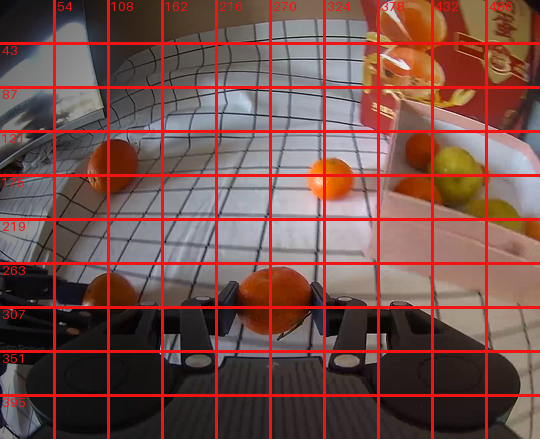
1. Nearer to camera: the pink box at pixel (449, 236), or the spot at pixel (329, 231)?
the pink box at pixel (449, 236)
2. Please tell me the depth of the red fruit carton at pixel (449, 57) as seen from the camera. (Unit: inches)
around 7.4 inches
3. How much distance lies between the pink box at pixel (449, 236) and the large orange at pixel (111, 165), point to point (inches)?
around 13.8 inches
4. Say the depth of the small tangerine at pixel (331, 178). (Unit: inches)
around 8.6 inches
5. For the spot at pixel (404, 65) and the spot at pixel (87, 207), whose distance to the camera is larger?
the spot at pixel (87, 207)
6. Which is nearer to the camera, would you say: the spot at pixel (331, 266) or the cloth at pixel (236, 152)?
the spot at pixel (331, 266)
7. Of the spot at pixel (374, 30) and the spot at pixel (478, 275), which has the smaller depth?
the spot at pixel (478, 275)
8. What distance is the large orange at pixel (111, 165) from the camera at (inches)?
around 10.4 inches
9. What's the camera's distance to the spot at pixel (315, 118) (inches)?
around 13.3 inches
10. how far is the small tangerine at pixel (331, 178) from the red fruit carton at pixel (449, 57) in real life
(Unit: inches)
around 8.6 inches
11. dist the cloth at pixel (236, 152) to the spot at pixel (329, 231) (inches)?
around 7.0 inches
